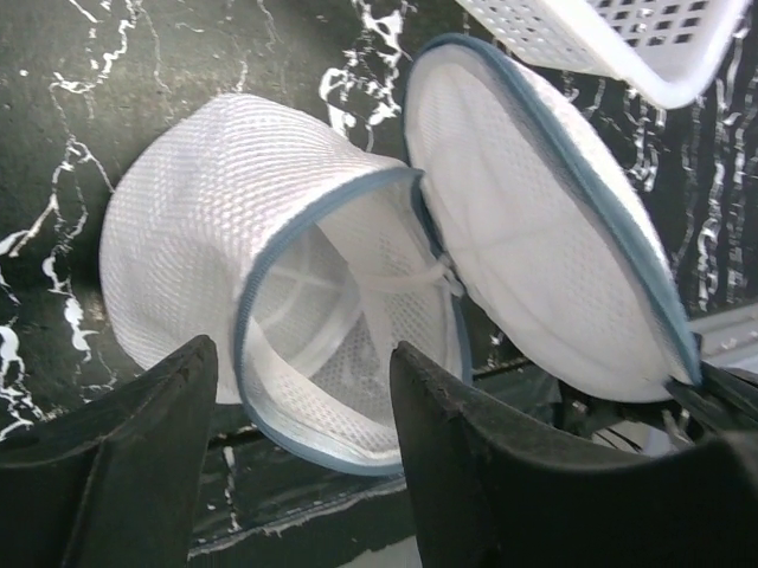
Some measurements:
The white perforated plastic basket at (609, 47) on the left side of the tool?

no

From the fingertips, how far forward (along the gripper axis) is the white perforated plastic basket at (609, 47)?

Roughly 0.168 m ahead of the tips.

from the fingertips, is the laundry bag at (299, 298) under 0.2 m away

yes

